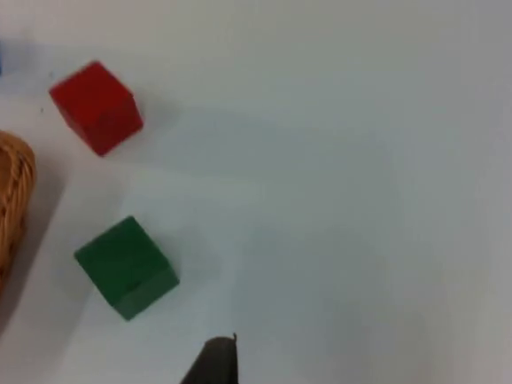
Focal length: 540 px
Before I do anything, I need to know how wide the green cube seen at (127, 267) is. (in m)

0.048

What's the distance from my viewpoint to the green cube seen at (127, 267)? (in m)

0.368

